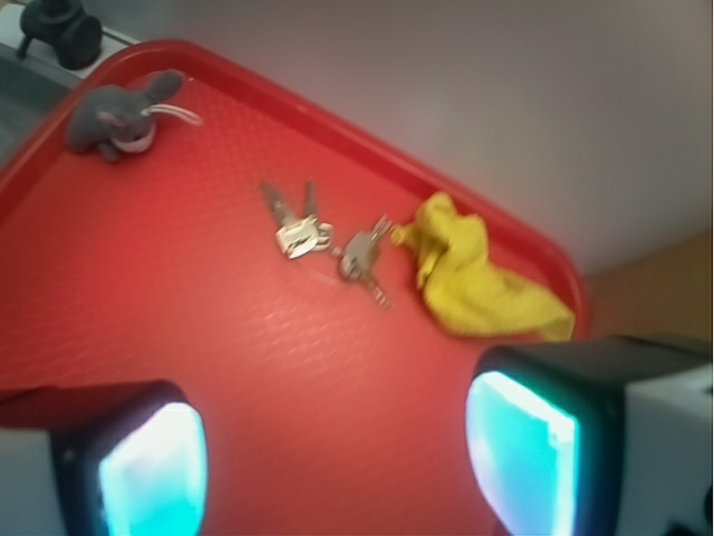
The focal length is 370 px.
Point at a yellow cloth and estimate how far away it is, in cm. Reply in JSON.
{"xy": [475, 275], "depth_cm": 23.8}
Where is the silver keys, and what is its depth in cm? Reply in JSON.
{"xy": [324, 236], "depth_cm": 25.9}
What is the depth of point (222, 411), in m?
0.216
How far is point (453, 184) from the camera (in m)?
0.282
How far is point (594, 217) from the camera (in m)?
0.262
